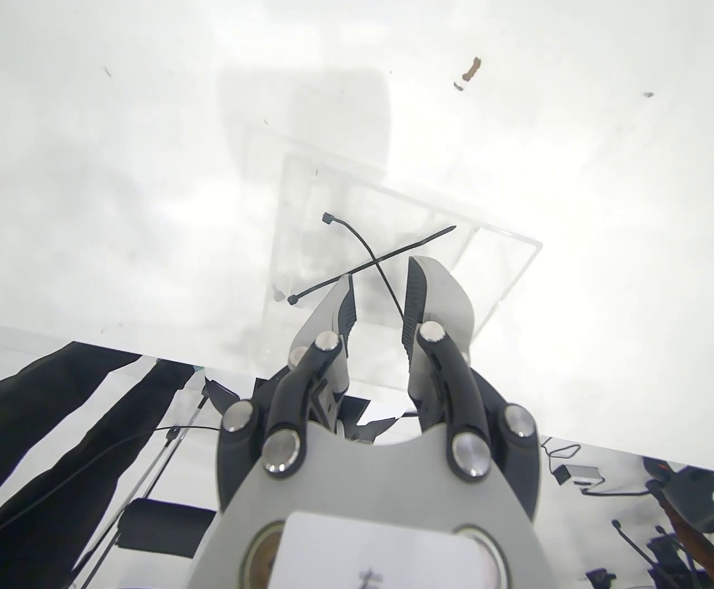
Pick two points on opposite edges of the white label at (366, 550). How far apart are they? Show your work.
Actual size ≈ 3.7 cm
Edge pixels: (278, 550), (479, 550)
Size in pixels = 479 − 278 = 201 px
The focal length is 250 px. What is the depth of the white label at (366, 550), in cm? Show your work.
Distance from the camera = focal length × actual size ÷ size in pixels = 250 × 3.7 ÷ 201 = 4.6 cm
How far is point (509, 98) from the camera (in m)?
0.103
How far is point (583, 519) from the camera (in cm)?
206.9
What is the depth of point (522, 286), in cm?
14.9
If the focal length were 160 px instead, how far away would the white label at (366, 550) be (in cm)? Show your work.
Distance from the camera = focal length × actual size ÷ size in pixels = 160 × 3.7 ÷ 201 = 2.9 cm
